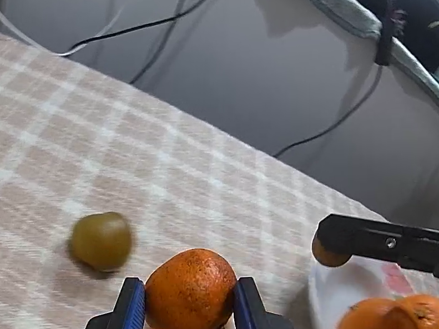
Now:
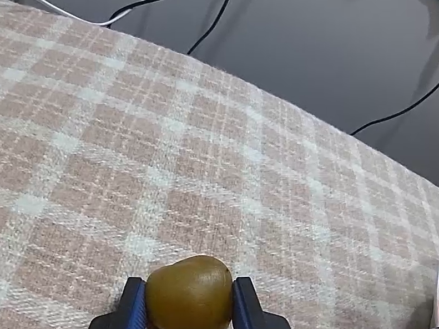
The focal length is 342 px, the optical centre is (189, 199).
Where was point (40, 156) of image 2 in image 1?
[10, 145]
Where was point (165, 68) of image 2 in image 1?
[106, 92]
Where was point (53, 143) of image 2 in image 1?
[19, 137]
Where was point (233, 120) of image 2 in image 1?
[153, 131]
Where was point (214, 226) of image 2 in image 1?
[128, 200]
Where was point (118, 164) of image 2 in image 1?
[65, 155]
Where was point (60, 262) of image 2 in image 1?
[19, 210]
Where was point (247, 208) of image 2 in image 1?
[155, 191]
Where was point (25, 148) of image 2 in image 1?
[0, 139]
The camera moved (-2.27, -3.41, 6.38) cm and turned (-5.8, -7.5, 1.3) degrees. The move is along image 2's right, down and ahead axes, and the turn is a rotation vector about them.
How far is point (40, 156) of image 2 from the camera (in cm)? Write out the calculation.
Match in image 1: (10, 145)
Lens distortion: too large to triangulate
Depth ≈ 14.3 cm
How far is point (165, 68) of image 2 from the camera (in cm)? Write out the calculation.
Match in image 1: (106, 92)
Lens distortion: too large to triangulate
Depth ≈ 21.5 cm
